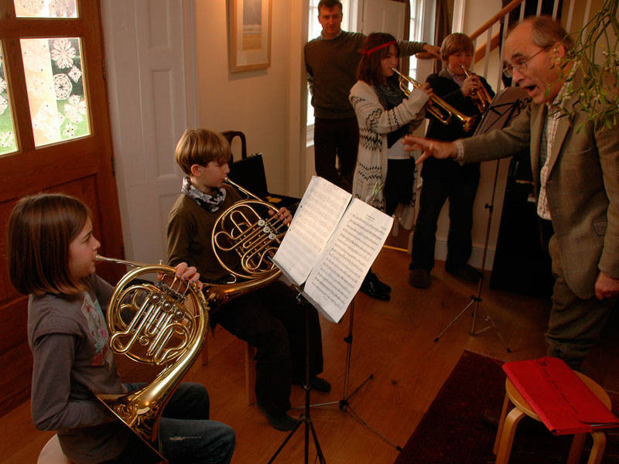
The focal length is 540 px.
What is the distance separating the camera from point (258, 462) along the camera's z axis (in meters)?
2.00

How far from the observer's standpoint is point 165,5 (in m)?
2.72

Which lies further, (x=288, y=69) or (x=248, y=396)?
(x=288, y=69)

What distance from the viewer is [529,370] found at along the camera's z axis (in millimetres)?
1791

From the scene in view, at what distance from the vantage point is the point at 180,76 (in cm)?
288

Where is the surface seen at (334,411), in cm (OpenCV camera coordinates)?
(11, 76, 228)

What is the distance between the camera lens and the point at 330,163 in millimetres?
4117

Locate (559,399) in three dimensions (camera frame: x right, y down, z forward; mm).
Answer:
(767, 515, 1658)

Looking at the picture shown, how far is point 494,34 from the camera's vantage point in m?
5.76

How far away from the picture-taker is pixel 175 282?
64.2 inches

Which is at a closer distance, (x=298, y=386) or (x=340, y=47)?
(x=298, y=386)

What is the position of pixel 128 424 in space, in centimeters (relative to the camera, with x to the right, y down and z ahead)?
(-41, 43, 121)

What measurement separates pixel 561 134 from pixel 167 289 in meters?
1.37

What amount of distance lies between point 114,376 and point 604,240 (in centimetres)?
161

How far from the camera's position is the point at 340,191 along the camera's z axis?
1592 millimetres

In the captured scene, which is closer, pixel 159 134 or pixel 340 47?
pixel 159 134

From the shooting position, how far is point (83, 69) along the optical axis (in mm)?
2535

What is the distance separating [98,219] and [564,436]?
236cm

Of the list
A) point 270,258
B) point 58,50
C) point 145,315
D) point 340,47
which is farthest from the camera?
point 340,47

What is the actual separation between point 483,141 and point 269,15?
78.0 inches

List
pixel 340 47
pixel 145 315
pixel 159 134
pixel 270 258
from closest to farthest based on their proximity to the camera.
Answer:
pixel 145 315 → pixel 270 258 → pixel 159 134 → pixel 340 47

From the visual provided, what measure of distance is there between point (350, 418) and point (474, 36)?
7.71ft

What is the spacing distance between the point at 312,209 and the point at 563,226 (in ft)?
3.08
